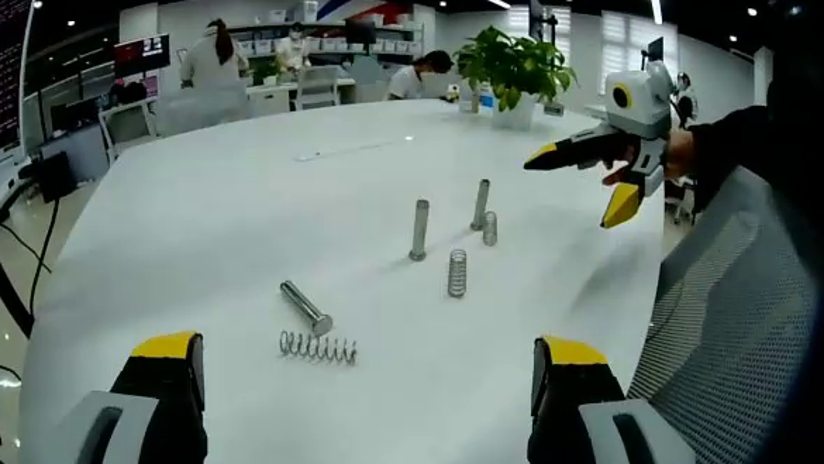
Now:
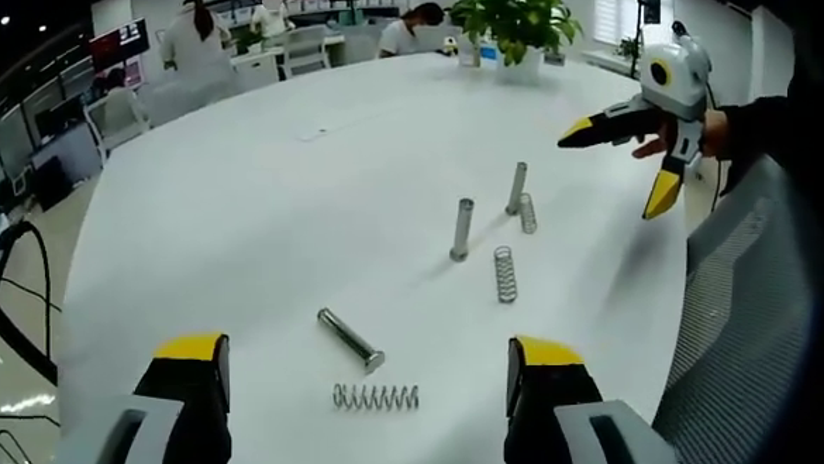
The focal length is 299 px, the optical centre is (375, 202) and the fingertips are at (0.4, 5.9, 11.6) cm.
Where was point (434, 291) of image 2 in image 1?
[390, 281]
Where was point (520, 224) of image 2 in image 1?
[481, 237]
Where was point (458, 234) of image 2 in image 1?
[416, 234]
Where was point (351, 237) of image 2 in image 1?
[324, 237]
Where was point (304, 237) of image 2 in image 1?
[284, 234]
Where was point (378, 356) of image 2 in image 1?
[325, 318]
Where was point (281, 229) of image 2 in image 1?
[264, 227]
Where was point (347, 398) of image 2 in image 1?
[292, 346]
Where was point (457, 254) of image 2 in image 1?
[415, 255]
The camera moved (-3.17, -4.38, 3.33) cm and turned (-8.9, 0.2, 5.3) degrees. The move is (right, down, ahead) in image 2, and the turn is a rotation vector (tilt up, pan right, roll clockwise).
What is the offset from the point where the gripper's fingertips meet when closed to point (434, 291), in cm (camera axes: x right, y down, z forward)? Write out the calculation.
Match in image 1: (390, 281)
Lens distortion: small
With the camera's turn undone = (390, 281) rotated by (8.9, -0.2, -5.3) degrees = (393, 231)
Shift in y = 231 − 291 = -60 px
Pixels from centre = 231 − 202 = 29 px
Depth = (focal length × move down − pixels from centre × move ahead) / shift = (299 × (-4.38) − 29 × 3.33) / (-60) = (-1309.62 − 96.57) / (-60) = -1406.19 / (-60) = 23.4 cm
Right of the camera ≈ 4.9 cm
Down from the camera ≈ 7.3 cm
From the fingertips = (right, down, depth) − fingertips = (4.9, 7.3, 23.4) − (0.4, 5.9, 11.6) = (4.5, 1.4, 11.8) cm
Between the fingers? no
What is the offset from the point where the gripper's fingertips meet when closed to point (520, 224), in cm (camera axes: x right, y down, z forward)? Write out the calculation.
Match in image 1: (481, 237)
Lens distortion: small
With the camera's turn undone = (481, 237) rotated by (8.9, -0.2, -5.3) degrees = (480, 181)
Shift in y = 181 − 224 = -43 px
Pixels from centre = 181 − 202 = -21 px
Depth = (focal length × move down − pixels from centre × move ahead) / shift = (299 × (-4.38) − (-21) × 3.33) / (-43) = (-1309.62 − (-69.93)) / (-43) = -1239.69 / (-43) = 28.8 cm
Right of the camera ≈ 15.3 cm
Down from the camera ≈ 2.4 cm
From the fingertips = (right, down, depth) − fingertips = (15.3, 2.4, 28.8) − (0.4, 5.9, 11.6) = (14.9, -3.5, 17.2) cm
Between the fingers? no
